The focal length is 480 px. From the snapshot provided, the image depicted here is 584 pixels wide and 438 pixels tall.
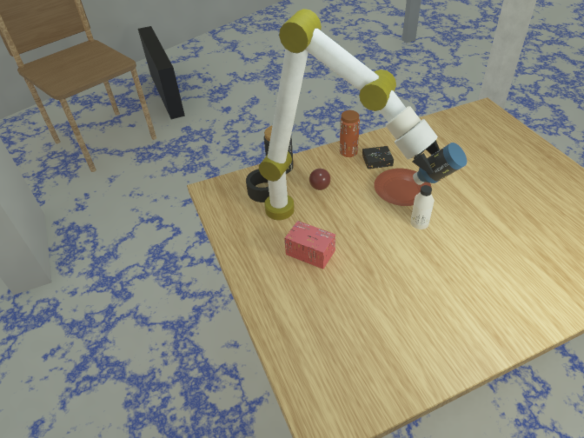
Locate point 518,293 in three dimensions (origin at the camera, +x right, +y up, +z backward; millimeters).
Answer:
(566, -186, -1171)

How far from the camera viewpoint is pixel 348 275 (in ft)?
4.068

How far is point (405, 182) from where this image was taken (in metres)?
1.479

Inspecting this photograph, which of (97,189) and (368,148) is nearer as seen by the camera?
(368,148)

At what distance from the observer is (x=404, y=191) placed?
1.449 m

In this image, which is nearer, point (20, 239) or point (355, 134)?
point (355, 134)

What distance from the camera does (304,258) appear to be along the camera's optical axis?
4.157ft

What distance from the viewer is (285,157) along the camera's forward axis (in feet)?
4.140

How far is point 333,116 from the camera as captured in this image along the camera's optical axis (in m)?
2.876

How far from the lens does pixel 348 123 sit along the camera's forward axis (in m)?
1.490

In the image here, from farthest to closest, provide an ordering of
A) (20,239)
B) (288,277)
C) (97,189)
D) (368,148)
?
(97,189), (20,239), (368,148), (288,277)

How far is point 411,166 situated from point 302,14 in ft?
2.327

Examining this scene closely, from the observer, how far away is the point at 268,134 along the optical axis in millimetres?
1454

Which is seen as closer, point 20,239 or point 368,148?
point 368,148

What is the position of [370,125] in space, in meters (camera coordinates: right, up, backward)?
(0.462, 0.547, -2.797)

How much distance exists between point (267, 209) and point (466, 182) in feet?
2.050

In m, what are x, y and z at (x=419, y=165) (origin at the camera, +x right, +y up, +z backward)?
(0.283, 0.119, -1.053)

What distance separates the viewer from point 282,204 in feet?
4.506

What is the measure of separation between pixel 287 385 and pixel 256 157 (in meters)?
1.742

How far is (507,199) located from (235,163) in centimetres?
153.8

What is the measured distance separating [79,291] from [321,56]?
1.539 metres

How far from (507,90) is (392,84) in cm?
170.9

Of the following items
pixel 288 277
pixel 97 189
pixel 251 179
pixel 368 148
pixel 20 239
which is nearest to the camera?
pixel 288 277
